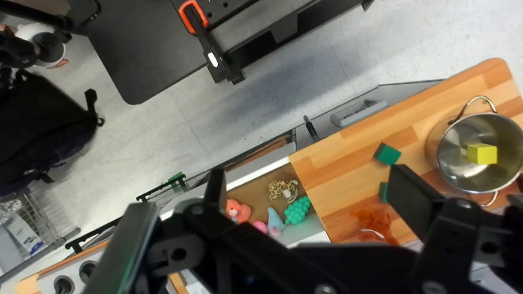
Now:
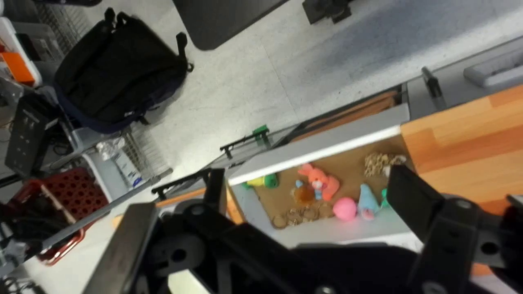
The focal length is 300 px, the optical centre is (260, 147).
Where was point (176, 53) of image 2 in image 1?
[85, 108]
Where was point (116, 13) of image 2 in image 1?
[14, 70]
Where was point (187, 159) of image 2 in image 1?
[98, 215]
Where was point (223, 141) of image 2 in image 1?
[138, 192]
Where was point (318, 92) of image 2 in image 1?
[227, 139]
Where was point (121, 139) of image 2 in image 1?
[17, 201]
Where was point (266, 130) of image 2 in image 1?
[182, 176]
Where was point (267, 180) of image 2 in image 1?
hidden
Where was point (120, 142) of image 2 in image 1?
[15, 205]
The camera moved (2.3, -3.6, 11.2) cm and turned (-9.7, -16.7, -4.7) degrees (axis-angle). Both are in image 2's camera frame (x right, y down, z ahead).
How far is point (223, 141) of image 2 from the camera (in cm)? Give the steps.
Match in image 1: (138, 192)
Lens distortion: small
Corrected for the turn = (138, 192) rotated by (9.7, 16.7, 4.7) degrees = (231, 133)
Parallax in x = 231 - 223 = 8 px, too small to triangulate
Depth by eye ≈ 123.5 cm
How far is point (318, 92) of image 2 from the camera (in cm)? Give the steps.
Match in image 1: (227, 139)
Lens distortion: small
Corrected for the turn = (227, 139) rotated by (9.7, 16.7, 4.7) degrees = (318, 88)
Parallax in y = 88 - 92 = -4 px, too small to triangulate
Depth by eye ≈ 101.3 cm
